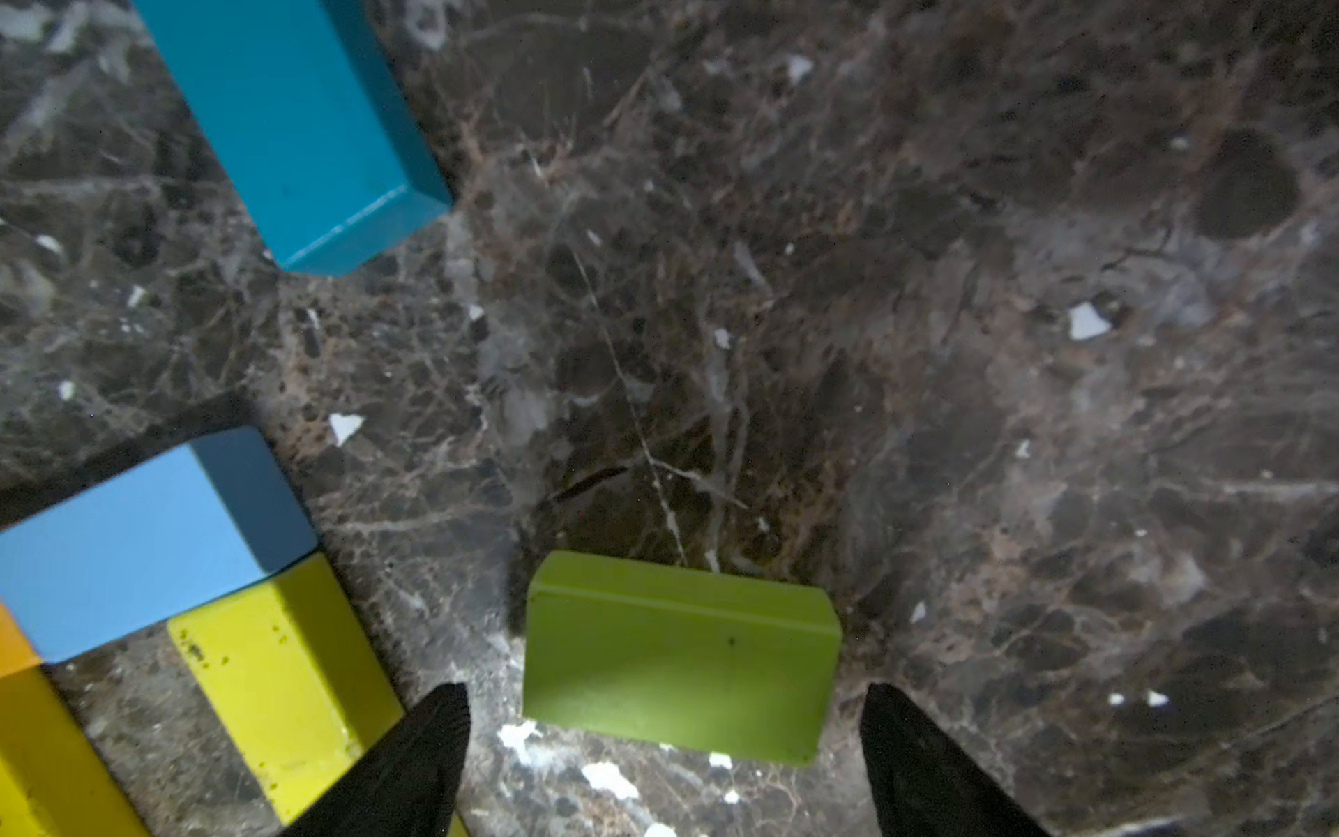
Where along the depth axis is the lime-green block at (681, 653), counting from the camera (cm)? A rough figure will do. 9
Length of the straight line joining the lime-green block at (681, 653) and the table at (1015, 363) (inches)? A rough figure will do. 3
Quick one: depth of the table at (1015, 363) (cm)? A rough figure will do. 9
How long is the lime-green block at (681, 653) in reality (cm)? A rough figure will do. 6
